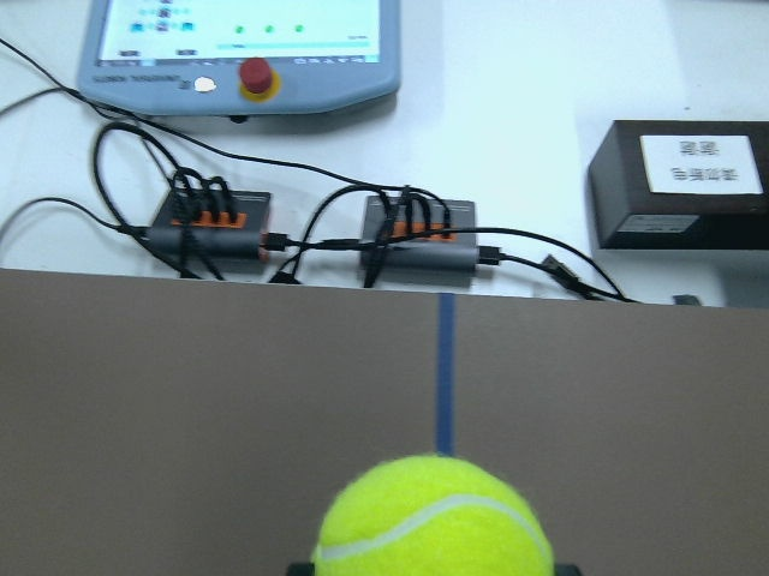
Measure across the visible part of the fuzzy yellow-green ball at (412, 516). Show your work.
Physical size ≈ 5.3 cm
Edge pixels: (326, 516), (535, 516)
Size in pixels = 535 - 326 = 209 px
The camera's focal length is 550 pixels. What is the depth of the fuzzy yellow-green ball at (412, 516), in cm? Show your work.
Distance = focal length × physical size / size in pixels = 550 × 5.3 / 209 = 13.9 cm
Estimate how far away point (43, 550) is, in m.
0.312
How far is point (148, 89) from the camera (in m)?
0.499
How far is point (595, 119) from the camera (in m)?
0.509
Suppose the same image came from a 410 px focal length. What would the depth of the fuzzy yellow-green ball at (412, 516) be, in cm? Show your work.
Distance = focal length × physical size / size in pixels = 410 × 5.3 / 209 = 10.4 cm
